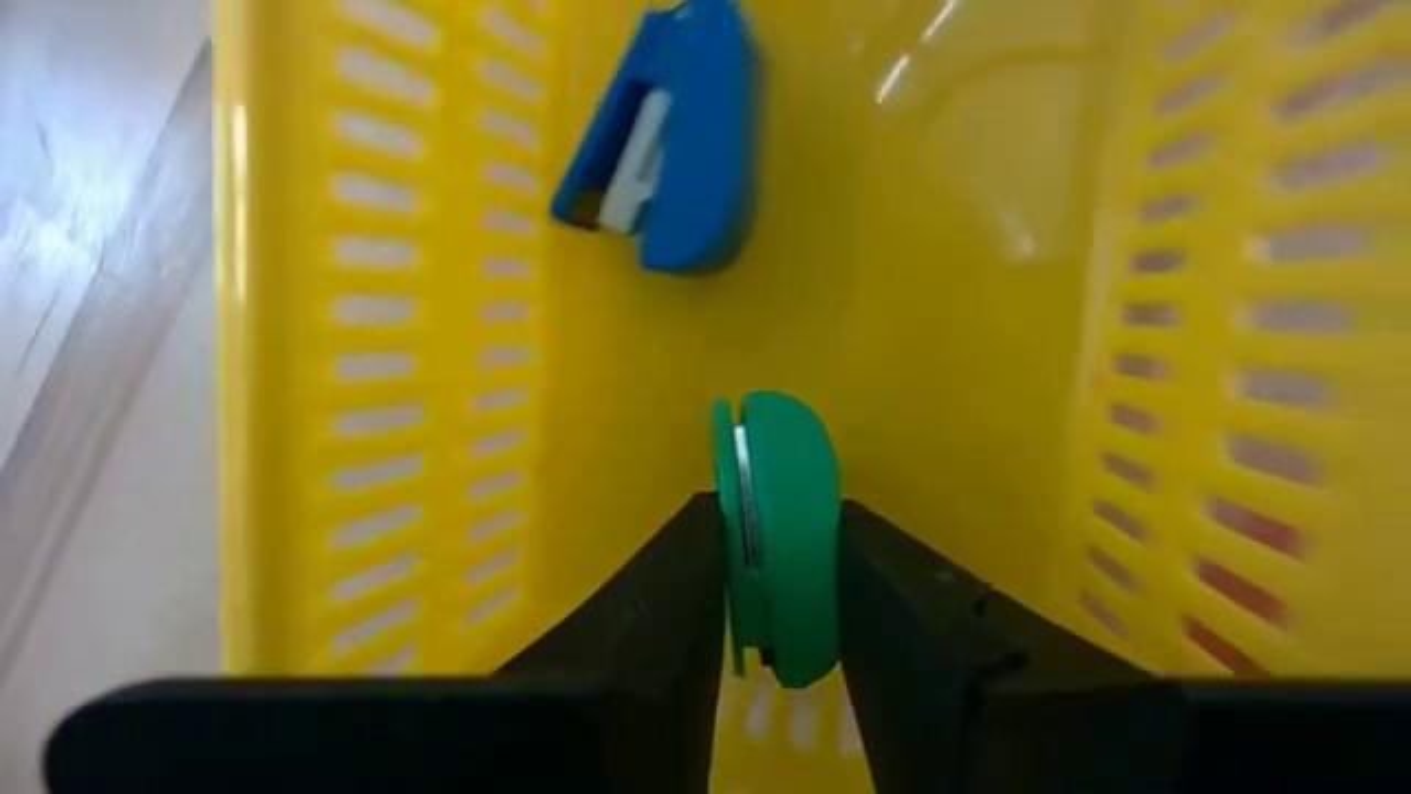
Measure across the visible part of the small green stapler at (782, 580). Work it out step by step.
True span: about 4.1 cm
Edge pixels: (773, 390), (788, 687)
Span in pixels = sqrt((788 - 773)^2 + (687 - 390)^2) = 297 px
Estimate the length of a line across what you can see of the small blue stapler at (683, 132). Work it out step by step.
True span: about 3.0 cm
Edge pixels: (607, 94), (755, 168)
Span in pixels = sqrt((755 - 607)^2 + (168 - 94)^2) = 165 px
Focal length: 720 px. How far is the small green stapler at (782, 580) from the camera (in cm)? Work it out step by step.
Distance from the camera = focal length * true span / span in pixels = 720 * 4.1 / 297 = 9.9 cm
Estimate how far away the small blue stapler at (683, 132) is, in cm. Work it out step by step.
Distance from the camera = focal length * true span / span in pixels = 720 * 3.0 / 165 = 13.1 cm
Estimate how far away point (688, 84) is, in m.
0.12
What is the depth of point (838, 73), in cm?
12.8
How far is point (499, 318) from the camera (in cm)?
13.2
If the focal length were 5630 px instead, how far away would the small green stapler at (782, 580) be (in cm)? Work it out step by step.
Distance from the camera = focal length * true span / span in pixels = 5630 * 4.1 / 297 = 77.7 cm
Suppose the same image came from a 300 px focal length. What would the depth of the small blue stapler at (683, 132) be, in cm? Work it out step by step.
Distance from the camera = focal length * true span / span in pixels = 300 * 3.0 / 165 = 5.5 cm
